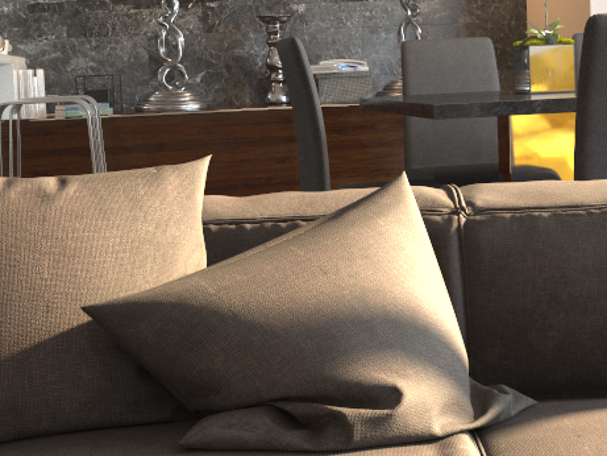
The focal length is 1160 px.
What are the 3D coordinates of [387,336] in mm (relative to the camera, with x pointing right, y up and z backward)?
(99, -127, -1376)

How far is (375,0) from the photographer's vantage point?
659 centimetres

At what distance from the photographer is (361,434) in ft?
4.19

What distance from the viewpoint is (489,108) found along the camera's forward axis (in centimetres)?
305

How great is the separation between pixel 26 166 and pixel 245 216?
427 cm

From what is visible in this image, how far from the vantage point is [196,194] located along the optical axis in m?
1.61

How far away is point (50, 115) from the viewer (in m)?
6.12

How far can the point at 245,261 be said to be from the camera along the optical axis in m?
1.46

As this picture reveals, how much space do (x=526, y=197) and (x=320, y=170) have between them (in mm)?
1693

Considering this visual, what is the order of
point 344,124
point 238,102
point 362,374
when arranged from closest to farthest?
point 362,374 < point 344,124 < point 238,102

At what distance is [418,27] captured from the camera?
6.28 metres

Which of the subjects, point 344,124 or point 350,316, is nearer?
point 350,316

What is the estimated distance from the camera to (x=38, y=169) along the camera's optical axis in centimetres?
576

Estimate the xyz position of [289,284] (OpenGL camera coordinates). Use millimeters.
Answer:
(-17, -67, -1412)

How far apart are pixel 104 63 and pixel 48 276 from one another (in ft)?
16.8

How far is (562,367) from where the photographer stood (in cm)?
163

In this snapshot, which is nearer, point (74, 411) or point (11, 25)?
point (74, 411)

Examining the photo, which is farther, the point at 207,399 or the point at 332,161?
the point at 332,161

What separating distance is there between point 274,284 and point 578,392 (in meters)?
0.51

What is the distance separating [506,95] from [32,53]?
3578mm

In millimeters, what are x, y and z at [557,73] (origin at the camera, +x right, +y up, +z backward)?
(786, 478, -3542)

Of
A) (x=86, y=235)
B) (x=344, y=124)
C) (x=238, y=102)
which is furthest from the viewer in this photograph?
(x=238, y=102)

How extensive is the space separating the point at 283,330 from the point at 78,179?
0.40 meters
